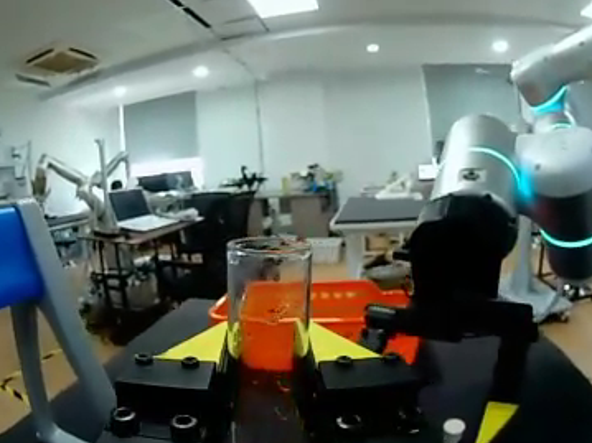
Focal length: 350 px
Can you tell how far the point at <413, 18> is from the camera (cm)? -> Roughly 320.7 cm from the viewpoint.
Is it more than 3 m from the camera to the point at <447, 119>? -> yep
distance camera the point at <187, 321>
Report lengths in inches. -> The depth is 25.0 in.
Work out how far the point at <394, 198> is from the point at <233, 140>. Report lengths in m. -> About 3.464 m apart.
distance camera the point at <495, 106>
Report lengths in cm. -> Depth: 470.1 cm.
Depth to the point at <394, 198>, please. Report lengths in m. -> Roughly 2.582 m.
